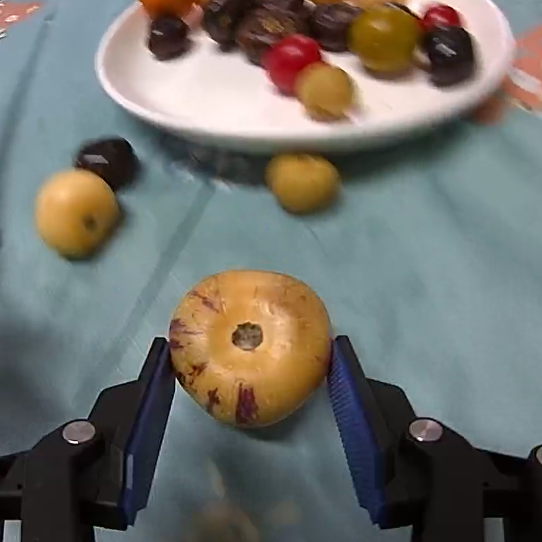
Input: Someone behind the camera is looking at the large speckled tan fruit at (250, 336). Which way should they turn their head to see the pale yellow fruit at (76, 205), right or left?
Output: Left
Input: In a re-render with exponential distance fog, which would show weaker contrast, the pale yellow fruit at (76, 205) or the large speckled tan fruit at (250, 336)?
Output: The pale yellow fruit
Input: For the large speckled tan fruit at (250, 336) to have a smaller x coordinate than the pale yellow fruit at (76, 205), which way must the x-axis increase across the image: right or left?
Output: Left
